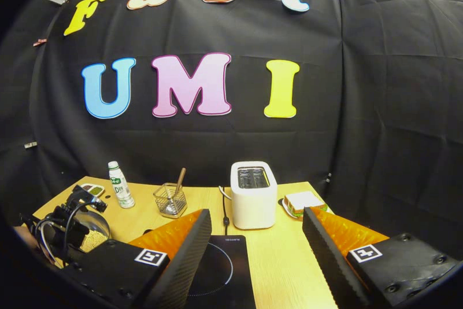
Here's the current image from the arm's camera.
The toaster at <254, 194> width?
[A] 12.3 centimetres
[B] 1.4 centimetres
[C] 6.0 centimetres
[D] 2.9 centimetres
A
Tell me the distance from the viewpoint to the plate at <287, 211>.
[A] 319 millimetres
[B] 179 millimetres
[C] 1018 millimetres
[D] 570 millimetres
D
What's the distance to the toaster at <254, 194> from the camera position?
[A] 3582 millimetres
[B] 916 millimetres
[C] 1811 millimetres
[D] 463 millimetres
D
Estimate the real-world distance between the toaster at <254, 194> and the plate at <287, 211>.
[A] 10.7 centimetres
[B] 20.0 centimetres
B
